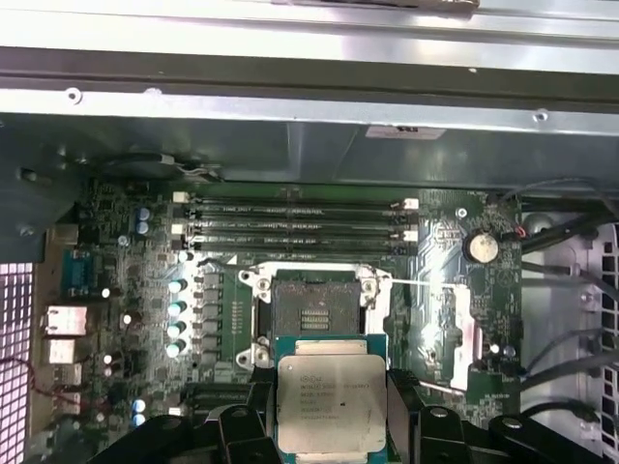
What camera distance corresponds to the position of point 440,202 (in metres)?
0.265

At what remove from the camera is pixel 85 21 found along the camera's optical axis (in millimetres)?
279

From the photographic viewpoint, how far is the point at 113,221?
25.7 centimetres

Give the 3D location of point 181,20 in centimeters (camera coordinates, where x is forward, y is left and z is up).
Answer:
(28.3, 9.4, 16.2)

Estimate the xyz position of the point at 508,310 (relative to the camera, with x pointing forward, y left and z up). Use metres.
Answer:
(0.265, -0.139, -0.051)

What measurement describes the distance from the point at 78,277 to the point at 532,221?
0.320 m

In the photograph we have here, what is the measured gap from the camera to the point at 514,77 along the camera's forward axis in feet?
0.374

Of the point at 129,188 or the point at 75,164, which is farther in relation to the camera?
the point at 129,188

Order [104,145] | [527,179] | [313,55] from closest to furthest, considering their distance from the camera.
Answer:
1. [104,145]
2. [527,179]
3. [313,55]

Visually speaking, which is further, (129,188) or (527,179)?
(129,188)

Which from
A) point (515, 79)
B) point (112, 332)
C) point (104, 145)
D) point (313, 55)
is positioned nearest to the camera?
point (515, 79)

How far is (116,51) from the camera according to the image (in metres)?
0.109

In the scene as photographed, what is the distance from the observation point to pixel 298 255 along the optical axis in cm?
25.9

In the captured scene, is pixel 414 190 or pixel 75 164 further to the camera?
pixel 414 190

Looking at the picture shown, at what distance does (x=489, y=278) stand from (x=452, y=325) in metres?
0.042

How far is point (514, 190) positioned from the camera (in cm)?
25.4

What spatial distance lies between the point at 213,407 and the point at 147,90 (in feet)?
0.683

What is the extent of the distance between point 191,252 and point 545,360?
0.265 m

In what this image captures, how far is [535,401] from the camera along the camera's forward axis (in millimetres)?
275

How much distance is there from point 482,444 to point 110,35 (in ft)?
1.091

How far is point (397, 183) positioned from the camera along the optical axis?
25.8cm

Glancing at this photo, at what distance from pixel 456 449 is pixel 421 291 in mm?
175

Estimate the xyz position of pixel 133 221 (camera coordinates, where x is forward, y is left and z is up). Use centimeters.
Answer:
(25.8, 11.7, 1.1)
